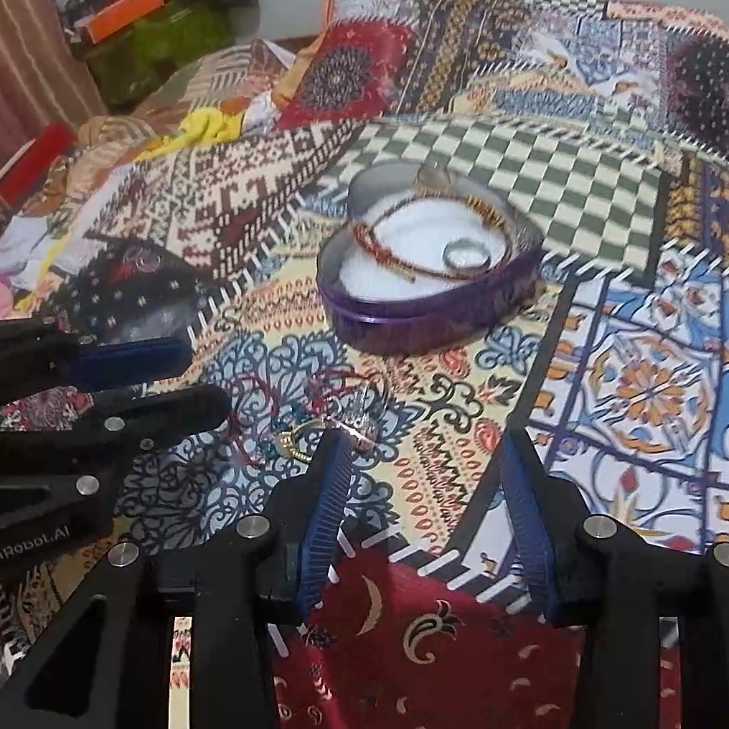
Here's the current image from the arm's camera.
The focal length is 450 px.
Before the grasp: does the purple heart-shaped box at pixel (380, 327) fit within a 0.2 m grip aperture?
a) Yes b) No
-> a) Yes
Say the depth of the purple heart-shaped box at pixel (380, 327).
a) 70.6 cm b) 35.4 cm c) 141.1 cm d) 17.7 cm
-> d) 17.7 cm
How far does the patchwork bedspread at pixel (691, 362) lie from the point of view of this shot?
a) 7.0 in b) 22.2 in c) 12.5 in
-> a) 7.0 in
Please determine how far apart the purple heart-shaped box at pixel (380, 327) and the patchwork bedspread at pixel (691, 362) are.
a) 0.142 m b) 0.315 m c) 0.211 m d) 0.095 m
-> a) 0.142 m
